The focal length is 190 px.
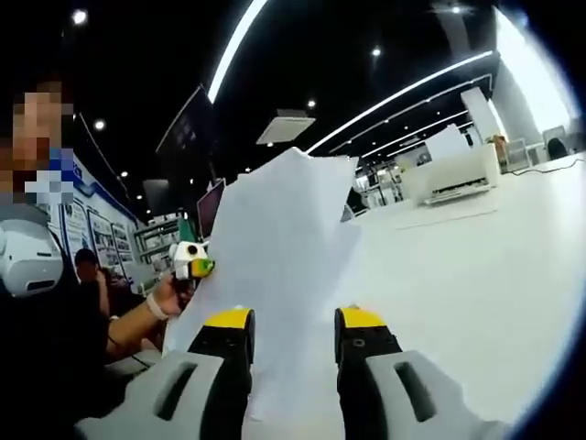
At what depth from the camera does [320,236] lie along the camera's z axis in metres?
0.17

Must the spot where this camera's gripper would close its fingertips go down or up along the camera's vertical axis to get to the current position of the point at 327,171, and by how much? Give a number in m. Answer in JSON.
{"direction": "up", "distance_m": 0.104}

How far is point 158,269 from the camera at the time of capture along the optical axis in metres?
3.83

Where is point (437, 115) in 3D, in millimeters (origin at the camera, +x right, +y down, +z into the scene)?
(4531, -3361, 4115)

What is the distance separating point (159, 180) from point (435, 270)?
1.94m

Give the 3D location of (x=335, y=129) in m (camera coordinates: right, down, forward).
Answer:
(1.033, -2.282, 4.286)

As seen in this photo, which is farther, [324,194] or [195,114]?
[195,114]

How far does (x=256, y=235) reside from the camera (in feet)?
0.72

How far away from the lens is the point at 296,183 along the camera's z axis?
194 mm

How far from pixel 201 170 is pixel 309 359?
0.98m

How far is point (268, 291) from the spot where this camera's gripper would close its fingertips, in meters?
0.07

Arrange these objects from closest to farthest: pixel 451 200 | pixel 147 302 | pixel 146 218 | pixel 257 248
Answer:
pixel 257 248 < pixel 147 302 < pixel 451 200 < pixel 146 218

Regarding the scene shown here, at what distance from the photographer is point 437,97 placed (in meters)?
3.21

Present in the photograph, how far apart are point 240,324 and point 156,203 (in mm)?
1715

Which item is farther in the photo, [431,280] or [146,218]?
[146,218]

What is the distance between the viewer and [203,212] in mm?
987

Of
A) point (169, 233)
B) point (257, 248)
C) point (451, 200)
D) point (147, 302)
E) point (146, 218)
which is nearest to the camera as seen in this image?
point (257, 248)

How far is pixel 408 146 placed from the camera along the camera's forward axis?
5066 millimetres

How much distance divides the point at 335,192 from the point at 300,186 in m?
0.04

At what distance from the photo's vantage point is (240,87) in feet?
7.33

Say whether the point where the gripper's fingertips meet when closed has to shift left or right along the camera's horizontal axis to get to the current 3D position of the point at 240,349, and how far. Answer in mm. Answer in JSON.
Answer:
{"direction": "left", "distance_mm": 34}

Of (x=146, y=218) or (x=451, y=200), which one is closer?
(x=451, y=200)

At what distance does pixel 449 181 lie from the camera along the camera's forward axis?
53.8cm

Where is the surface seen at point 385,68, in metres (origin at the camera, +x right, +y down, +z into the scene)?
(1.616, -2.724, 2.298)

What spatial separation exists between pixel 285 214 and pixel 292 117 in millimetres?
3405

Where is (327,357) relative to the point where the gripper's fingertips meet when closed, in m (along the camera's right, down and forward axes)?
(0.018, 0.060, 0.006)

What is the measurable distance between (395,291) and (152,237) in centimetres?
607.6
